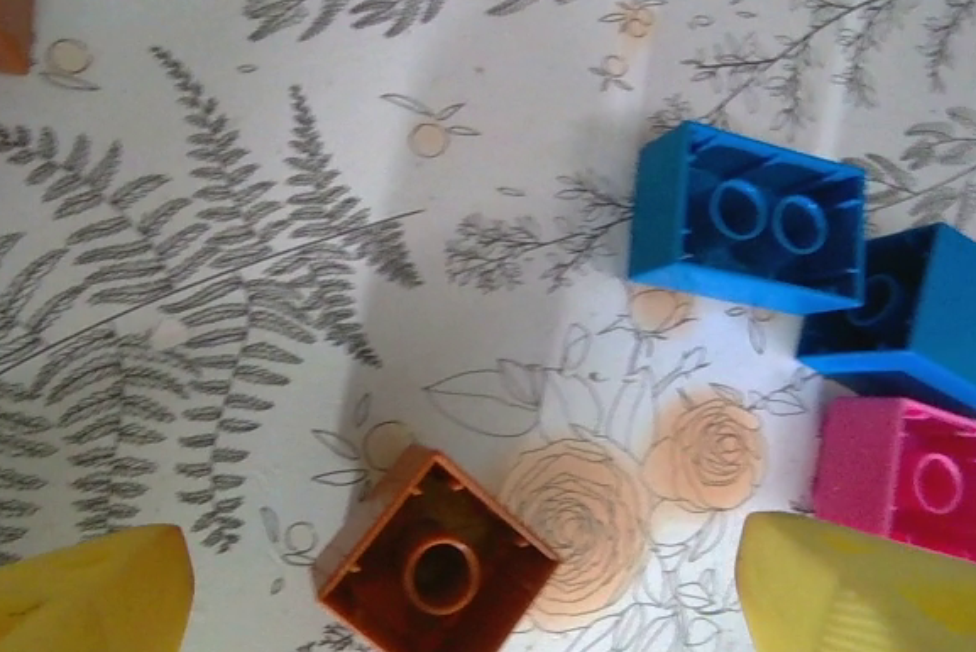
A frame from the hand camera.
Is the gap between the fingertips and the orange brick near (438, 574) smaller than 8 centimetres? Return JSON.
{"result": true}
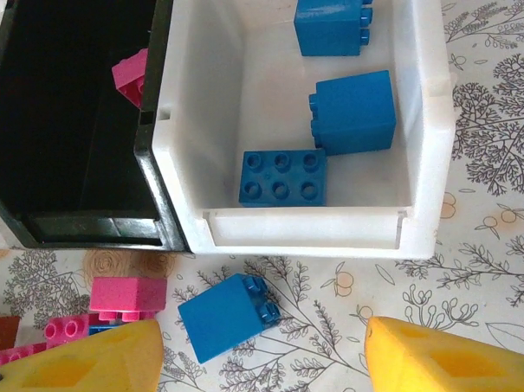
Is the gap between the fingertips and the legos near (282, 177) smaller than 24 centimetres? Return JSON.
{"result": true}
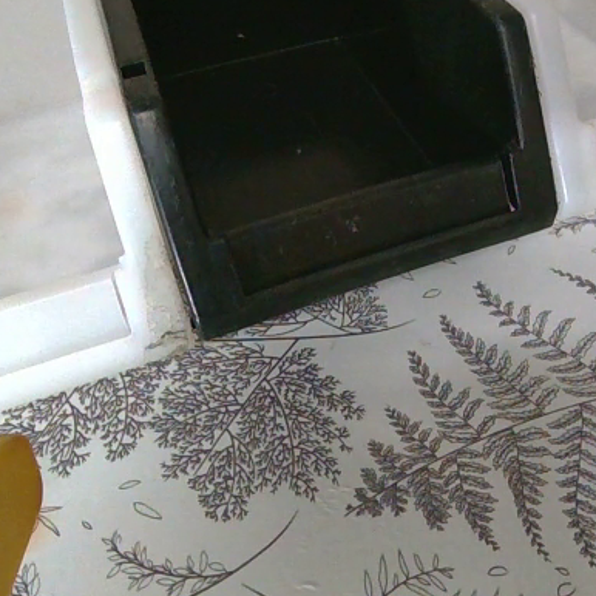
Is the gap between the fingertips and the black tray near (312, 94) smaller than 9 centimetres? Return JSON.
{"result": false}
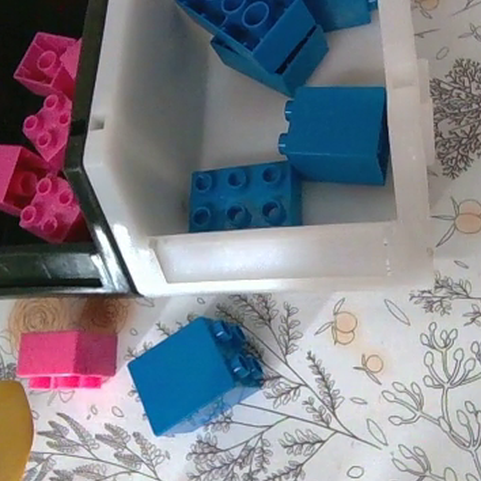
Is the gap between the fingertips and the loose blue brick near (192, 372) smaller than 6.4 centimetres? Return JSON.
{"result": false}
